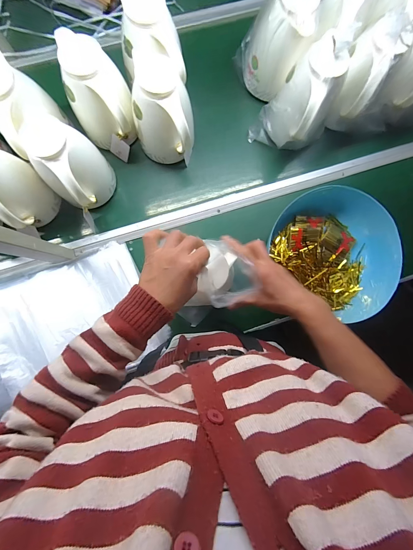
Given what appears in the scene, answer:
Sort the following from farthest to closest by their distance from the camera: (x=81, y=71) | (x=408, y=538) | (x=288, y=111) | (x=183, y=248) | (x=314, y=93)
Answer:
(x=288, y=111), (x=314, y=93), (x=81, y=71), (x=183, y=248), (x=408, y=538)

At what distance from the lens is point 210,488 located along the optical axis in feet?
0.60

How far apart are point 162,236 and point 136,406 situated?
0.792 ft

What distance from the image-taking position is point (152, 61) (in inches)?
21.51

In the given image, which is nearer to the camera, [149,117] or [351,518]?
[351,518]

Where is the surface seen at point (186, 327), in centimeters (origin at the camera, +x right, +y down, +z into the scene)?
(-5.5, 14.3, 69.2)

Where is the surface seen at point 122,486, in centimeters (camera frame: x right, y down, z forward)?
(-6.4, 16.1, 19.2)

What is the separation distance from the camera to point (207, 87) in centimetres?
73.9

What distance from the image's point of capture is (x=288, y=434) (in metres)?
0.22

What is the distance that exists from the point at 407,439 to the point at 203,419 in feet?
0.55

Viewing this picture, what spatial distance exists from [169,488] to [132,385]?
14.5 centimetres

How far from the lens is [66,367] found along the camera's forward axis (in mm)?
310

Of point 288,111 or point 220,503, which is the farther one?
point 288,111

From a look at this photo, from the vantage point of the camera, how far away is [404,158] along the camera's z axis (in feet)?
2.50

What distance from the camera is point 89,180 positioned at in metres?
0.63

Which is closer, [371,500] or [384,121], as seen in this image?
[371,500]

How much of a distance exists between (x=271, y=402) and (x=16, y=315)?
2.270 feet

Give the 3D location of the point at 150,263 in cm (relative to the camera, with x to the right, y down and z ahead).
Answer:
(-8.1, -1.6, 36.7)

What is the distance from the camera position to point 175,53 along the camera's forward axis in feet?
1.90

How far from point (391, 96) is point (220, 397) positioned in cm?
93.5

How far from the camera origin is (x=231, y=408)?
0.831 ft

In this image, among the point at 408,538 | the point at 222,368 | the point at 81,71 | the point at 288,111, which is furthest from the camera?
the point at 288,111

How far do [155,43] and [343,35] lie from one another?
39.4cm
